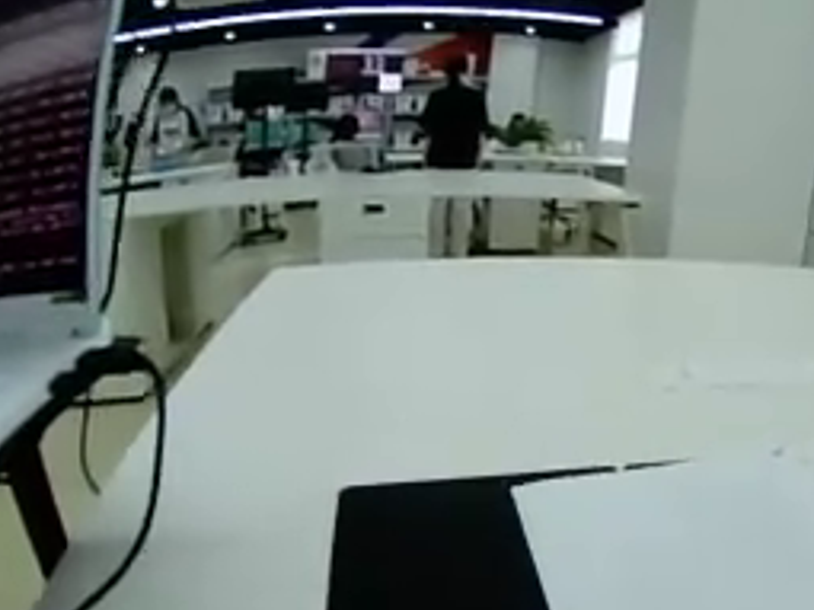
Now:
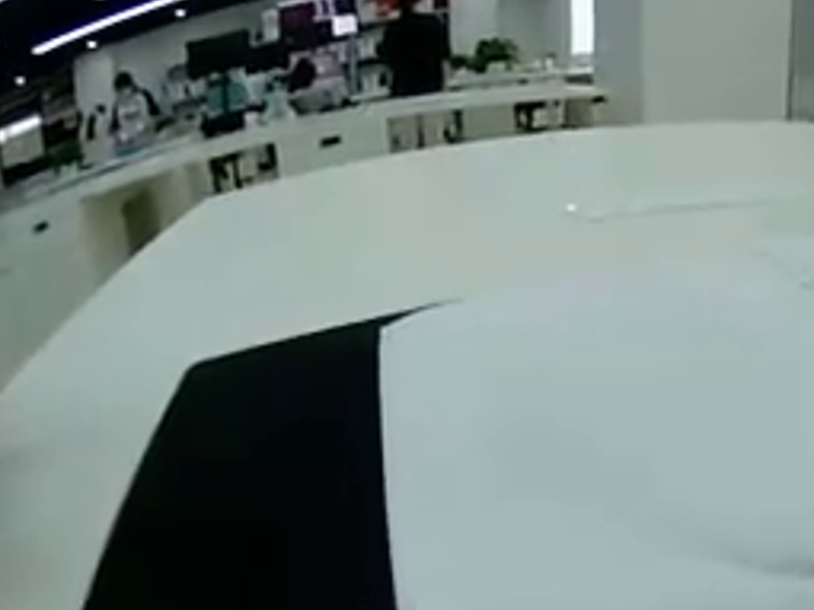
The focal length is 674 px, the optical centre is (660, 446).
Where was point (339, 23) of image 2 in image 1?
[386, 80]
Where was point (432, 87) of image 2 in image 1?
[467, 163]
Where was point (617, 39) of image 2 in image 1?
[653, 145]
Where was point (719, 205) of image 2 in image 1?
[763, 386]
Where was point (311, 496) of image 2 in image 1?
out of view
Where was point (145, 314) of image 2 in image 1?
[262, 410]
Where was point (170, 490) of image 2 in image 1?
out of view
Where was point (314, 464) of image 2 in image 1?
out of view
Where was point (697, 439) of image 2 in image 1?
out of view
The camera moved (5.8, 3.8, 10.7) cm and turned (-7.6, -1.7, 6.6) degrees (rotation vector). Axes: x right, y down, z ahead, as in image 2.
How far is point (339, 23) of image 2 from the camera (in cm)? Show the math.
Match in image 1: (386, 80)
Lens distortion: too large to triangulate
Depth by eye ≈ 376.2 cm
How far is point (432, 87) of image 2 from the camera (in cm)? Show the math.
Match in image 1: (467, 163)
Lens distortion: too large to triangulate
Depth by eye ≈ 377.2 cm
